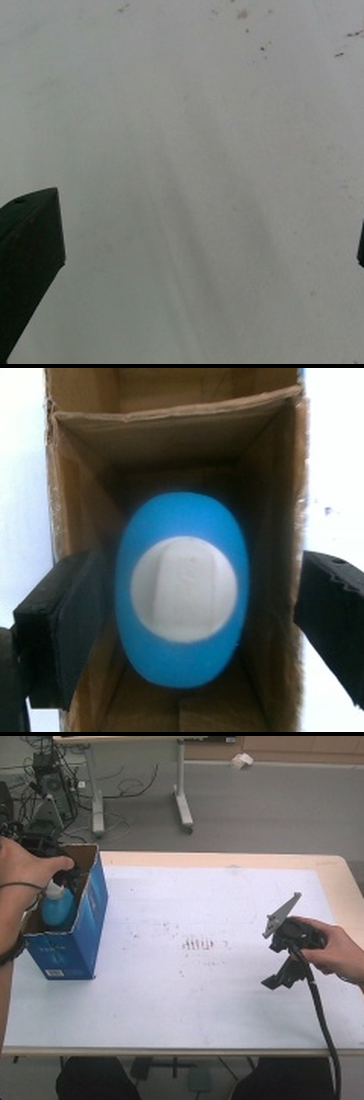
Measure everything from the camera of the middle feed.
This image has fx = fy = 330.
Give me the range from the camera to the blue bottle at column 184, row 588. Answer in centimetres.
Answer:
Depth: 9.4 centimetres.
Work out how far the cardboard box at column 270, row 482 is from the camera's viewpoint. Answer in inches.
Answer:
Somewhere near 6.3 inches.
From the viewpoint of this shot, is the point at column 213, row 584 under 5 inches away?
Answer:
Yes.
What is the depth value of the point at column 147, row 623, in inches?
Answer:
Looks like 3.9 inches.
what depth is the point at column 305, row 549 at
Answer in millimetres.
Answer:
Its depth is about 296 millimetres.
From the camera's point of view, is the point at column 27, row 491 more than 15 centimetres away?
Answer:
Yes.
